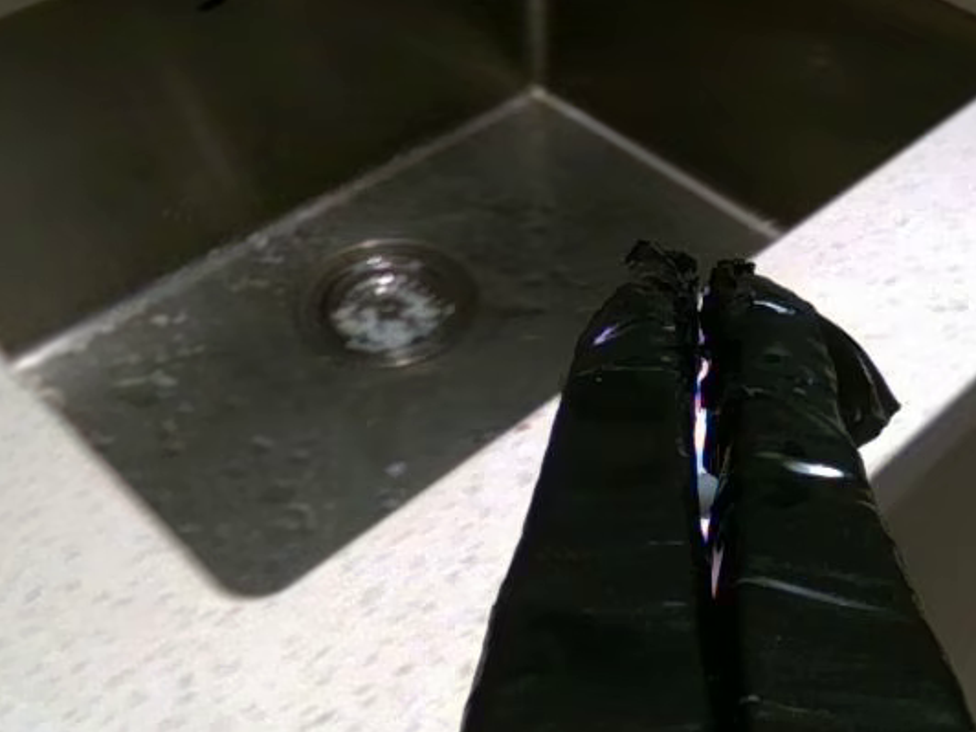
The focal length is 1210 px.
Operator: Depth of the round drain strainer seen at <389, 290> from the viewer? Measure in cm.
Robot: The camera is 77.2 centimetres from the round drain strainer seen at <389, 290>.
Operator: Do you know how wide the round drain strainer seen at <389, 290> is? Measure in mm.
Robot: The round drain strainer seen at <389, 290>: about 104 millimetres.
